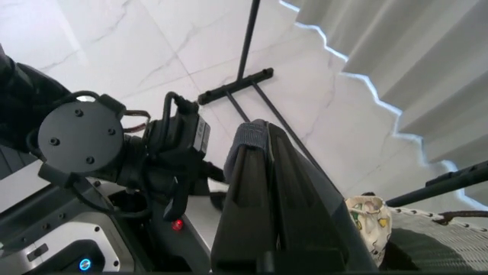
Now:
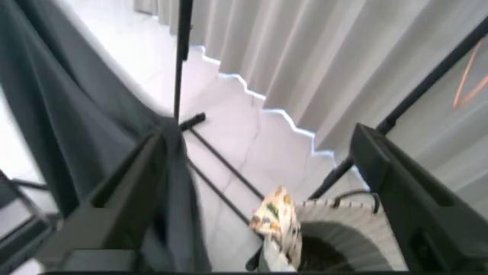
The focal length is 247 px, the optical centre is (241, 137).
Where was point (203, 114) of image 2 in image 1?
[271, 70]
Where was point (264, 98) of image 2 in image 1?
[345, 59]
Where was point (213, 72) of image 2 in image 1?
[289, 20]
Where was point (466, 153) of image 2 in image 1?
out of view
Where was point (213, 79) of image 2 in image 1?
[288, 28]
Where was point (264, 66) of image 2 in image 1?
[356, 17]
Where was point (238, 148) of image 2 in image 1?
[305, 115]
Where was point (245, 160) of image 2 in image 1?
[311, 130]
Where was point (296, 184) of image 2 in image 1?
[368, 169]
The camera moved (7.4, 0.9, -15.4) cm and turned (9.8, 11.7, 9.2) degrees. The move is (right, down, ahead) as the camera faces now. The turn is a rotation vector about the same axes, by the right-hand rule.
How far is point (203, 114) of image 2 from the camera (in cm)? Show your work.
Match in image 1: (271, 70)
Lens distortion: small
With the camera's turn undone = (271, 70) rotated by (-9.8, -11.7, -9.2) degrees = (213, 114)
Parallax in x = 213 - 203 = 10 px
Pixels from centre = 213 - 241 = -28 px
Depth = (focal length · move right - pixels from centre · move ahead) / parallax = (247 · 7.4 - (-28) · (-15.4)) / 10 = (1827.8 - 431.2) / 10 = 1396.6 / 10 = 139.7 cm
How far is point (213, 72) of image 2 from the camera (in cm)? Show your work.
Match in image 1: (289, 20)
Lens distortion: small
With the camera's turn undone = (289, 20) rotated by (-9.8, -11.7, -9.2) degrees = (222, 67)
Parallax in x = 222 - 213 = 9 px, too small to triangulate
Estimated depth ≈ 171.8 cm
